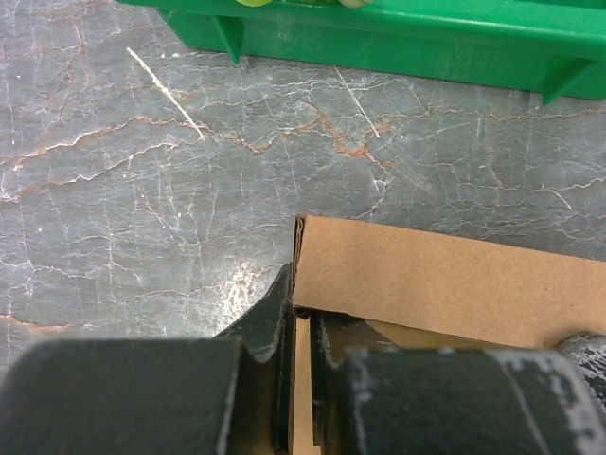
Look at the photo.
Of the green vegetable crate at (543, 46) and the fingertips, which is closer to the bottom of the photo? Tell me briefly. The fingertips are closer to the bottom edge than the green vegetable crate at (543, 46).
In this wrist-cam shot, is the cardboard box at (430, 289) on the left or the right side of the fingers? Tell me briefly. In this image, the cardboard box at (430, 289) sits on the gripper's right.
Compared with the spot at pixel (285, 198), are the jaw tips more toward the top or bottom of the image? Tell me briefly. The jaw tips are nearer the bottom of the image than the spot at pixel (285, 198).
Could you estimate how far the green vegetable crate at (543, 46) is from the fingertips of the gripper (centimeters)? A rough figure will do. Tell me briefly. Right now, the green vegetable crate at (543, 46) is 12 centimetres from the gripper tips.
